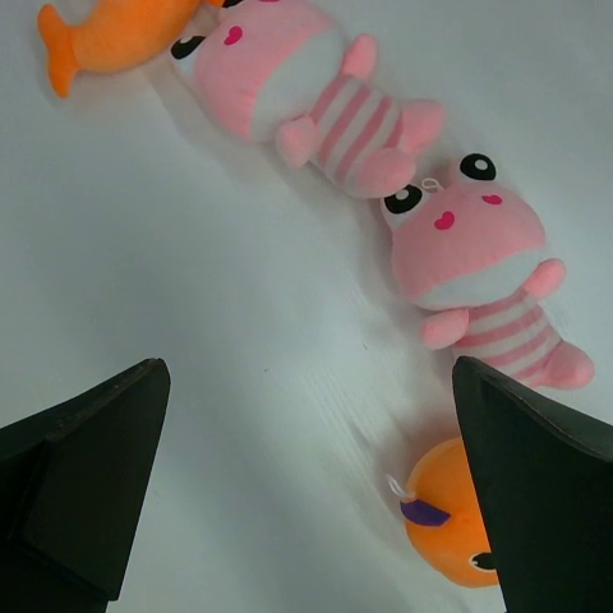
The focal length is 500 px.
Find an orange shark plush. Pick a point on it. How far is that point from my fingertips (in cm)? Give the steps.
Where the fingertips would meet: pixel (308, 371), depth ≈ 14.9 cm
Orange shark plush: pixel (439, 507), depth ≈ 35.3 cm
Ahead = object depth - fingertip depth = 35.3 - 14.9 = 20.4 cm
Right of the fingertips ≈ 9.5 cm
Down from the fingertips ≈ 12.3 cm
Total distance = √(ahead² + right² + down²) = √(20.4² + 9.5² + 12.3²) = 25.6 cm
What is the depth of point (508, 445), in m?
0.107
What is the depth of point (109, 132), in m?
0.402
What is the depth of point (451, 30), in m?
0.424
